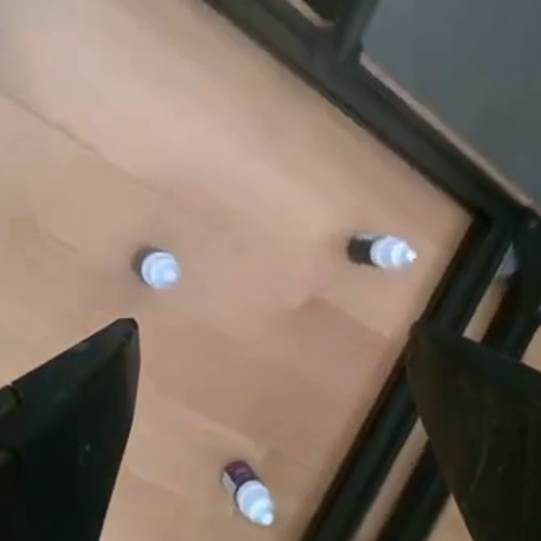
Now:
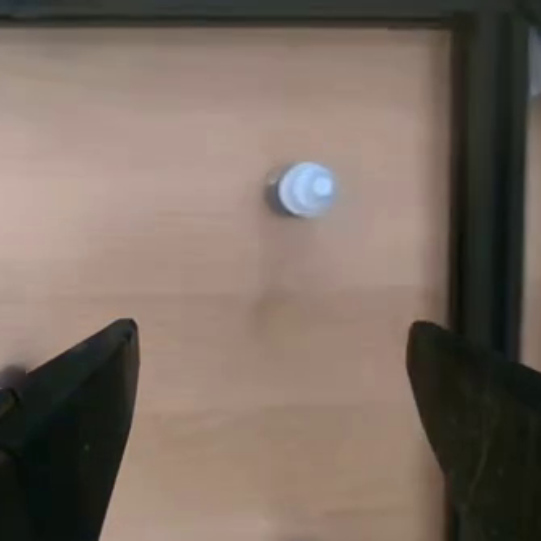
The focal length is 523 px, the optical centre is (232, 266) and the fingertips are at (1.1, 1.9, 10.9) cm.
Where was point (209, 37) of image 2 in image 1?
[367, 141]
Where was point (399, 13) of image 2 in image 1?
[465, 195]
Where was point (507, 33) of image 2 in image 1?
[502, 237]
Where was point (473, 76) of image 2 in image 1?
[476, 247]
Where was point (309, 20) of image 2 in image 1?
[422, 168]
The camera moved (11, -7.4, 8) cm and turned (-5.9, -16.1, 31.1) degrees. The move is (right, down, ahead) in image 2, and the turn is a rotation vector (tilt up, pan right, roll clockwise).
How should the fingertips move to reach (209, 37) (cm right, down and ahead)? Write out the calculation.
In image 1: (367, 141)
Lens distortion: small
With the camera's turn undone = (367, 141) rotated by (5.9, 16.1, -31.1) degrees = (425, -33)
Shift in x = 425 − 209 = 216 px
Pixels from centre = 425 − 232 = 193 px
Depth = (focal length × move right − pixels from centre × move ahead) / shift = (523 × 11 − 193 × 8) / 216 = (5753 − 1544) / 216 = 4209 / 216 = 19.5 cm
Right of the camera = (x − centre x) × depth / focal length = (209 − 232) × 19.5 / 523 = -0.9 cm
Down from the camera = (y − centre y) × depth / focal length = (37 − 266) × 19.5 / 523 = -8.5 cm
Offset = (right, down, depth) − fingertips = (-0.9, -8.5, 19.5) − (1.1, 1.9, 10.9) = (-2.0, -10.4, 8.6) cm
Is that point where the fingertips would close? no
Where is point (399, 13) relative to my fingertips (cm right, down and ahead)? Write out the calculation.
In image 1: (465, 195)
Lens distortion: small
With the camera's turn undone = (465, 195) rotated by (5.9, 16.1, -31.1) degrees = (568, -55)
Shift in x = 568 − 399 = 169 px
Pixels from centre = 568 − 232 = 336 px
Depth = (focal length × move right − pixels from centre × move ahead) / shift = (523 × 11 − 336 × 8) / 169 = (5753 − 2688) / 169 = 3065 / 169 = 18.1 cm
Right of the camera = (x − centre x) × depth / focal length = (399 − 232) × 18.1 / 523 = 5.8 cm
Down from the camera = (y − centre y) × depth / focal length = (13 − 266) × 18.1 / 523 = -8.8 cm
Offset = (right, down, depth) − fingertips = (5.8, -8.8, 18.1) − (1.1, 1.9, 10.9) = (4.7, -10.7, 7.2) cm
Is that point where the fingertips would close? no
